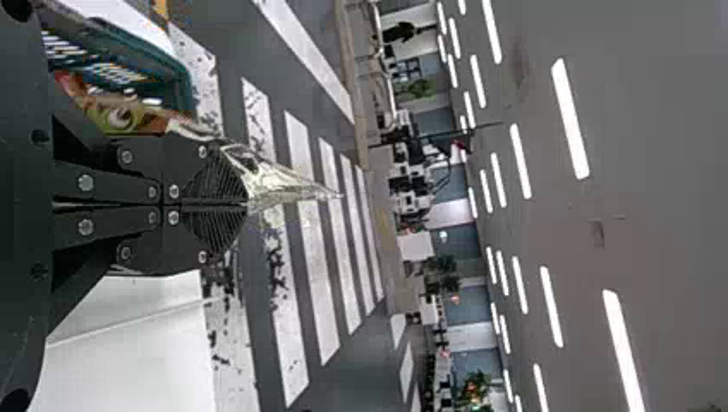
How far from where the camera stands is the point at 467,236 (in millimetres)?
15216

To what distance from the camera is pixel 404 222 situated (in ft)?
34.362

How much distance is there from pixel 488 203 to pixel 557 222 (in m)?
5.805

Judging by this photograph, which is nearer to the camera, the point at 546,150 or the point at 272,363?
the point at 272,363

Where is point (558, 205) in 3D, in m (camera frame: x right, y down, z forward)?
(2.541, 0.011, 4.841)

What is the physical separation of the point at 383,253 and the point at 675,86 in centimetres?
527.6

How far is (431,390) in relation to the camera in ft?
30.431

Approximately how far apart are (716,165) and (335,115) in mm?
4218

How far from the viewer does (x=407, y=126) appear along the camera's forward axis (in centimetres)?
931.8

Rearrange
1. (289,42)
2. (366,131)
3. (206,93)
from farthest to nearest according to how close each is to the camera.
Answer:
(366,131), (289,42), (206,93)

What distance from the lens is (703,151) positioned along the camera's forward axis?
212.6cm

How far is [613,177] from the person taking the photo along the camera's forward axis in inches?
127.37

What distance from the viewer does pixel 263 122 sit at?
2.840 metres

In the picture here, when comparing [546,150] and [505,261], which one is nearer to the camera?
[546,150]

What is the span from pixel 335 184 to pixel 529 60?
10.145 ft

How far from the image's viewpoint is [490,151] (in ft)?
30.018

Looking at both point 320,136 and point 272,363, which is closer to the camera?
point 272,363

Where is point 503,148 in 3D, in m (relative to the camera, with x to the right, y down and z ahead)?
(2.830, -1.133, 7.531)

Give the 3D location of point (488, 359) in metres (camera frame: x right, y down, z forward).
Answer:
(4.836, 6.062, 14.430)

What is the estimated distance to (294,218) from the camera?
3124mm

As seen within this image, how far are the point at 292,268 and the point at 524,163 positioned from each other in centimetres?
473.6

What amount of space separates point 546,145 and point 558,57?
1.246 m

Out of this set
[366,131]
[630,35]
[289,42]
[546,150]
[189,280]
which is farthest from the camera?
[366,131]
